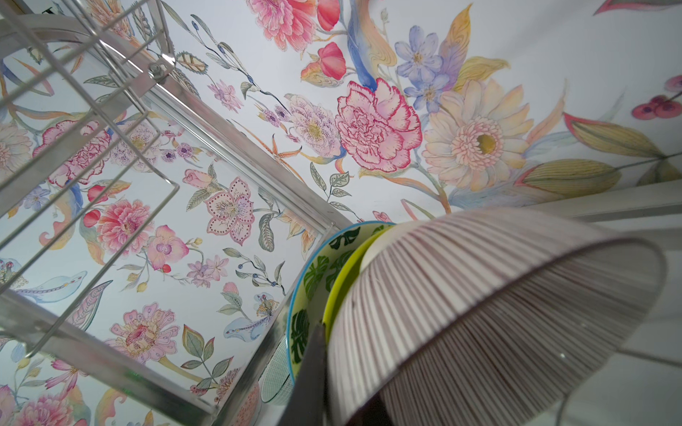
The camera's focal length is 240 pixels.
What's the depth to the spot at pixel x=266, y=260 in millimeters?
Its depth is about 708 mm.
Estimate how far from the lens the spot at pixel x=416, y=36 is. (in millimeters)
I'd estimate 215 mm.
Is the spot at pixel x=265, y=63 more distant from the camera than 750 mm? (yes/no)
no
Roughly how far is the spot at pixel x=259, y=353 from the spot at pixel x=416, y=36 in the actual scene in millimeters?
It comes to 277 mm.
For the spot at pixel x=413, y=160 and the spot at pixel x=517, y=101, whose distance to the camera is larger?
The spot at pixel x=413, y=160 is more distant.
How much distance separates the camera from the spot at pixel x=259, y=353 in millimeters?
I'd say 178 mm.
